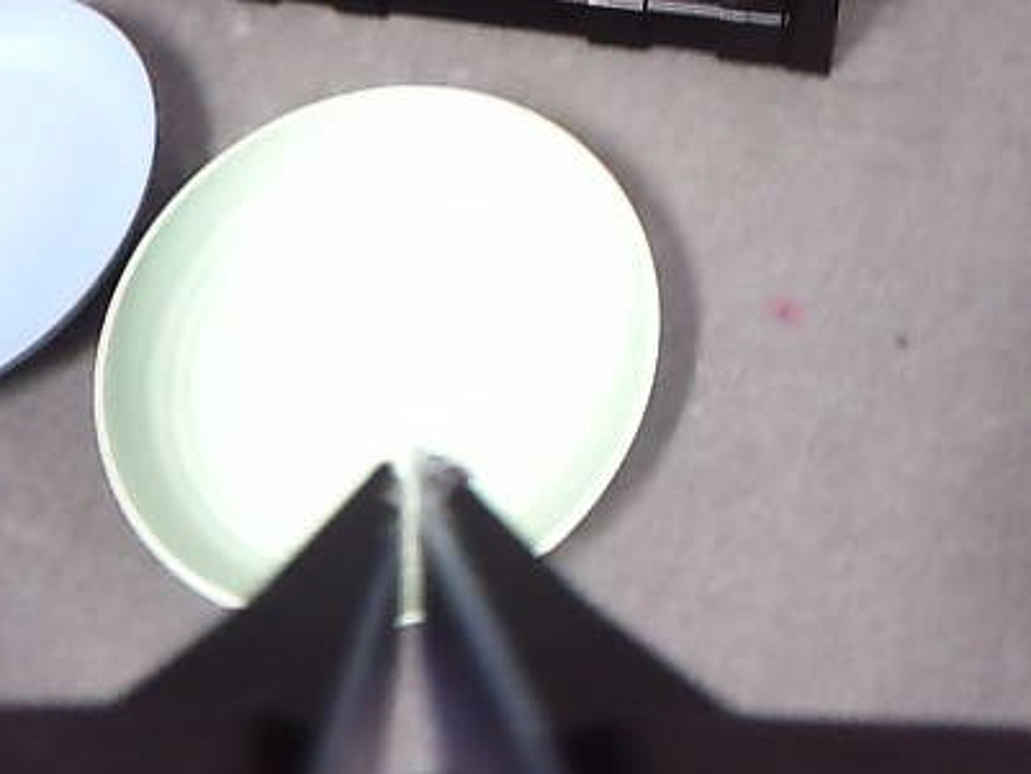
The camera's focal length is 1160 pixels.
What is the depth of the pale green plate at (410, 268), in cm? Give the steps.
Physical size ≈ 20.4 cm
Edges: (97, 382), (657, 286)
Size in pixels = √((657 - 97)² + (382 - 286)²) = 568 px
Depth = focal length × physical size / size in pixels = 1160 × 20.4 / 568 = 41.7 cm
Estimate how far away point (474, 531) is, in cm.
11.0
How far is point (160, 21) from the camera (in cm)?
52.3
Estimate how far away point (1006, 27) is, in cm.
41.4
